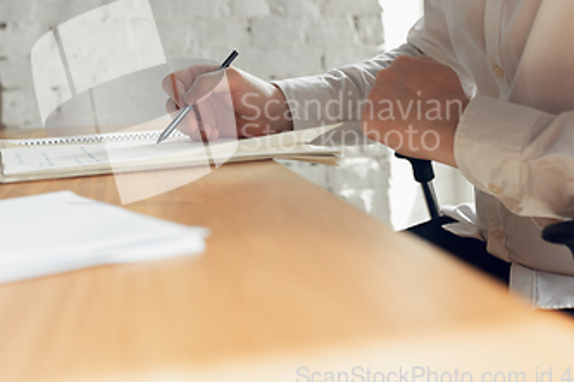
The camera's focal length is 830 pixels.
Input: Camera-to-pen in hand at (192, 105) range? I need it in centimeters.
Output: about 84 cm
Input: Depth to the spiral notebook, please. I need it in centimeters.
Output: about 72 cm
